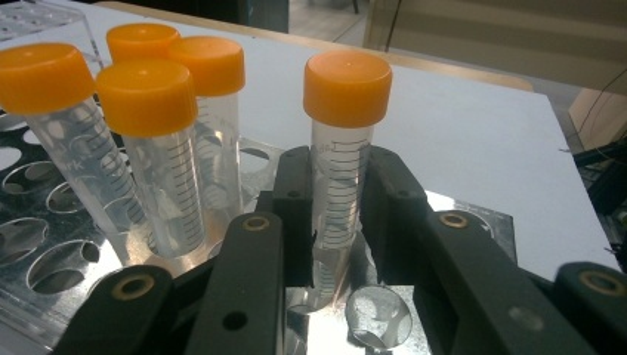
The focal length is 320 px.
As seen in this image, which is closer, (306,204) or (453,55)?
(306,204)

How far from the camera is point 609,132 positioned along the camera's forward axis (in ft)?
4.48

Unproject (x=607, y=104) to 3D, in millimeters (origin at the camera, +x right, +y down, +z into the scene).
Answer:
(1231, -307, 1339)

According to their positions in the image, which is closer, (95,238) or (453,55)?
(95,238)

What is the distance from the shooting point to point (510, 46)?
1.34 m

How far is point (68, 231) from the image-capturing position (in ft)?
0.36

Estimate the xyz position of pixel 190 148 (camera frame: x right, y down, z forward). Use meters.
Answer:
(-0.033, -0.008, 0.086)

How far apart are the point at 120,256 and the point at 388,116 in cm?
27.9

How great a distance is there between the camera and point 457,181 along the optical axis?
25.7 cm

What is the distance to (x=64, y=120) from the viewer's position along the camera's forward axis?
0.08 metres

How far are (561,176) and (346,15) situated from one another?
133.99 inches

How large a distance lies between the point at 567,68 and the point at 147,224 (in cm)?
168.2

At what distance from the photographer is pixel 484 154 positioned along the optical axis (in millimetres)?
288

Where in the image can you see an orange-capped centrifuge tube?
(340, 148)

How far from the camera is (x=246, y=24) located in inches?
63.28

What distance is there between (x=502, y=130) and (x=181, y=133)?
1.085ft

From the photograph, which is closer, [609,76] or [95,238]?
[95,238]

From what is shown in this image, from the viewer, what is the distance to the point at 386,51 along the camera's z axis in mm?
1526
